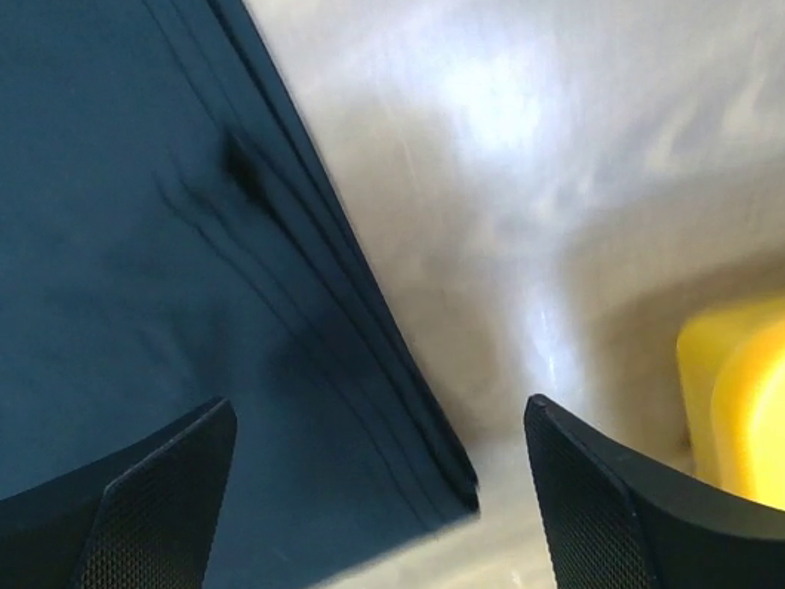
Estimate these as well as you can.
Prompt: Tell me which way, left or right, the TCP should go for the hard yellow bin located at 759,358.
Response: right

